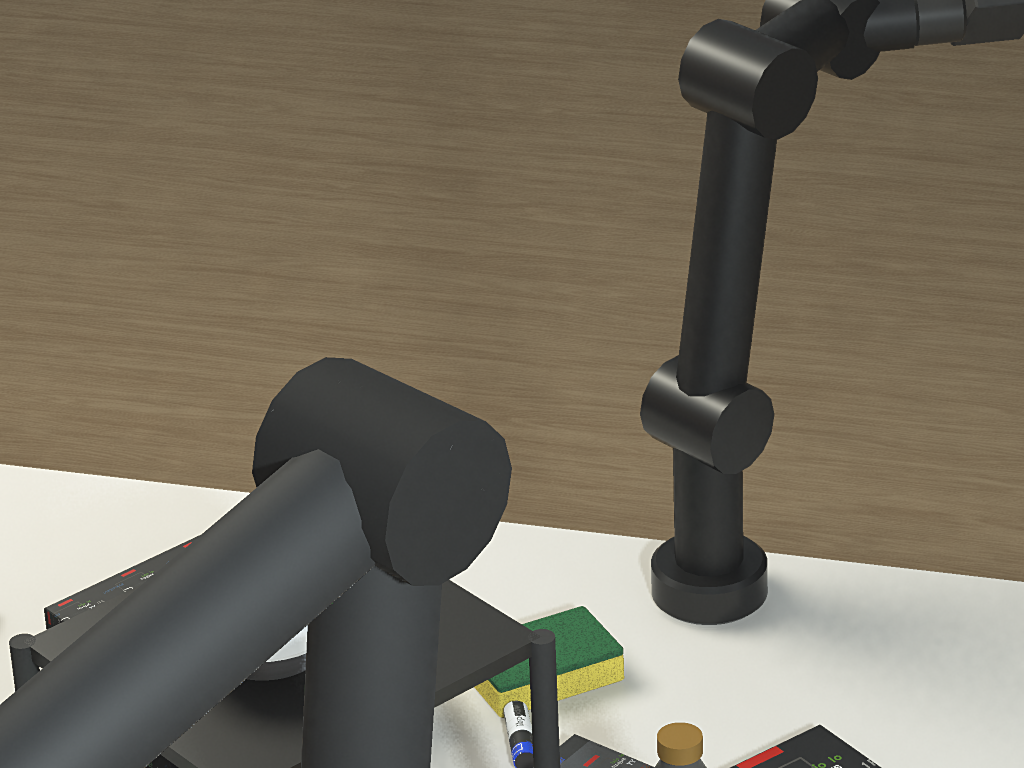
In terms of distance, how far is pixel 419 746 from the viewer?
2110 mm

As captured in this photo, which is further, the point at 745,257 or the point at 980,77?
the point at 980,77

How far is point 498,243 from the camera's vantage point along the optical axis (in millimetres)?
5190

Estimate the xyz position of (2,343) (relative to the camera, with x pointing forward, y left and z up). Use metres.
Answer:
(5.000, 0.682, 0.054)

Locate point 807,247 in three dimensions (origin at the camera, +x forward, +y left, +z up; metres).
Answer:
(5.146, -0.407, 0.188)

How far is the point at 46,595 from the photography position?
2954 mm

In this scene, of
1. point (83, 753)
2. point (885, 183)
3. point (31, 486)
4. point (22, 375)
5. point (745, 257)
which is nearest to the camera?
point (83, 753)

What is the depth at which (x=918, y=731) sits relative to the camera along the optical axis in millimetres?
2752

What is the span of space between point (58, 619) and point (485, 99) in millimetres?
3096

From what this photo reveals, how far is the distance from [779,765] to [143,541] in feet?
2.012

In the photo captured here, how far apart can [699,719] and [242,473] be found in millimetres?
1978

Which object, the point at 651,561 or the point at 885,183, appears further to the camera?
the point at 885,183

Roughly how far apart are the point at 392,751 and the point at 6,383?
2879mm

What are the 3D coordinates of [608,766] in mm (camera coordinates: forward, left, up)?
(2682, -69, -275)

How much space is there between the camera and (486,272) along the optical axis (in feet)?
16.795

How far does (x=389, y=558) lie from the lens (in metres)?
2.011

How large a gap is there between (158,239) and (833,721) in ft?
8.589

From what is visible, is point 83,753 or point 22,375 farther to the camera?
point 22,375

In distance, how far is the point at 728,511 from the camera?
285.2 cm

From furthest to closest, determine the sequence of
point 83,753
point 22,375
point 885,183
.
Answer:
1. point 885,183
2. point 22,375
3. point 83,753

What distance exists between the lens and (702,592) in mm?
2864

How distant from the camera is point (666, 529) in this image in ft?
14.898

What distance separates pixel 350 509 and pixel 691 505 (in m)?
0.869
